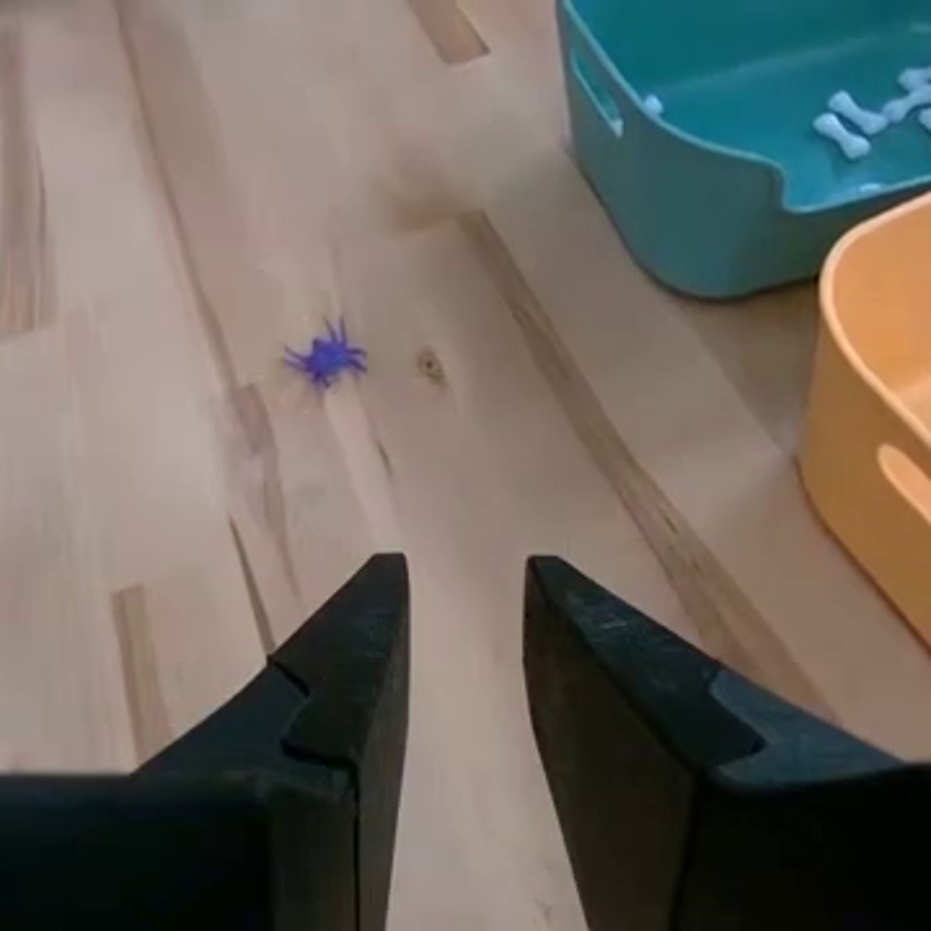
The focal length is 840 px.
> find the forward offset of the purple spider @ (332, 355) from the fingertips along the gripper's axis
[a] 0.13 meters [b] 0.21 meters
[b]
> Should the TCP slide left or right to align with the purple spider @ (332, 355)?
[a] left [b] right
[a]
